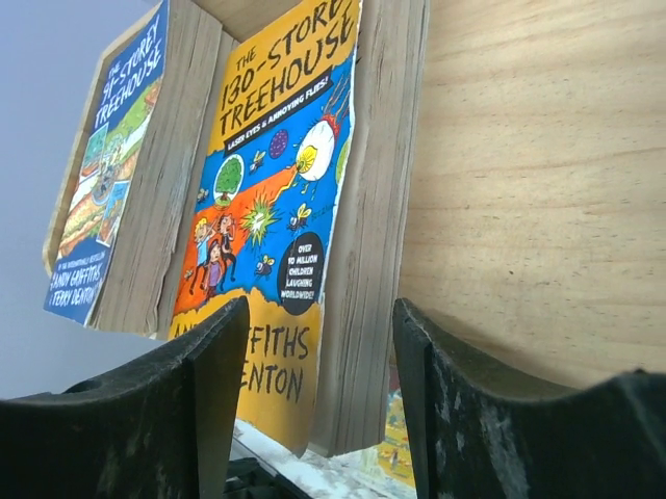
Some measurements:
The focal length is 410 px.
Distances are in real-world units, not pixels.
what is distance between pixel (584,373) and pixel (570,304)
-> 2.0 centimeters
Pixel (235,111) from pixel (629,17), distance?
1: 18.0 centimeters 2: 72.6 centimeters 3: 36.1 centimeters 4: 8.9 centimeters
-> 1
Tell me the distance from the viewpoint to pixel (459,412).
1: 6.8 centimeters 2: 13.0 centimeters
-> 1
